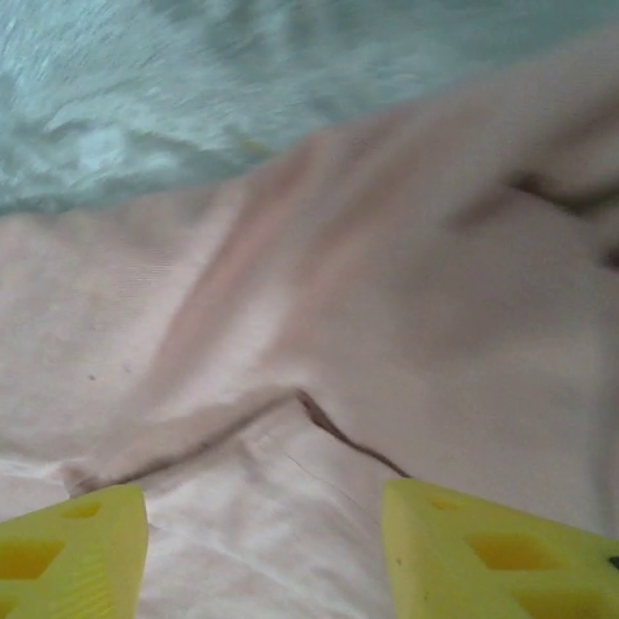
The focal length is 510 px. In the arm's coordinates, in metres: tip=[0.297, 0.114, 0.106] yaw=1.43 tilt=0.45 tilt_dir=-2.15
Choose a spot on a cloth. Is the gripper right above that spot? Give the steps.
Cloth: pixel (408, 299)
Where the gripper would land: (368, 354)
Error right in the image ≈ 0.012 m
Error up in the image ≈ 0.021 m
Image right, in the arm's axes = (cos(yaw), sin(yaw)) = (cos(1.43), sin(1.43)) = (0.140, 0.990)
Image up, in the arm's axes = (-sin(yaw), cos(yaw)) = (-0.990, 0.140)
Move = error right × image right + error up × image up = 0.012 × (0.140, 0.990) + 0.021 × (-0.990, 0.140) = (-0.019, 0.015) m
New position = tip + move = (0.297, 0.114) + (-0.019, 0.015) = (0.278, 0.129) m
Length of the move = √((-0.019)² + 0.015²) = 0.024 m
Lined up (within 0.02 m)? 0.024 ≥ 0.02, so no
